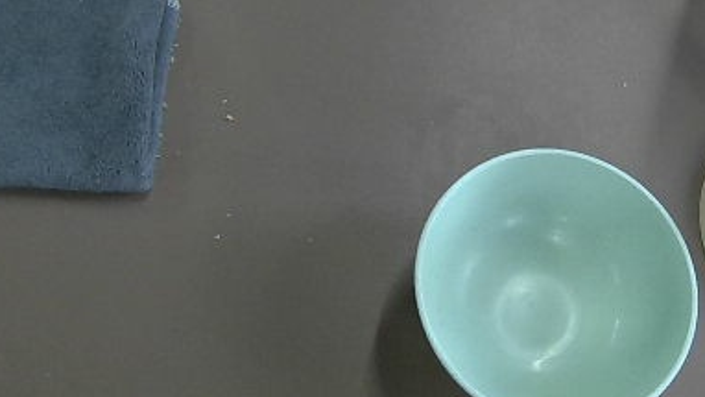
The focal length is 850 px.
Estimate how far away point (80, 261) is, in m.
0.422
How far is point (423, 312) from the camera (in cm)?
37.8
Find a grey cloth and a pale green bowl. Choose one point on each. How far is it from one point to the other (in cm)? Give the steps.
Grey cloth: pixel (39, 67), depth ≈ 44.6 cm
Pale green bowl: pixel (556, 298), depth ≈ 44.0 cm
Offset in the image plane ≈ 29.5 cm
Depth offset = 44.6 - 44.0 = 0.6 cm
Distance = √(offset in the image plane² + depth offset²) = √(29.5² + 0.6²) = 29.5 cm
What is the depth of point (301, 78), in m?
0.475
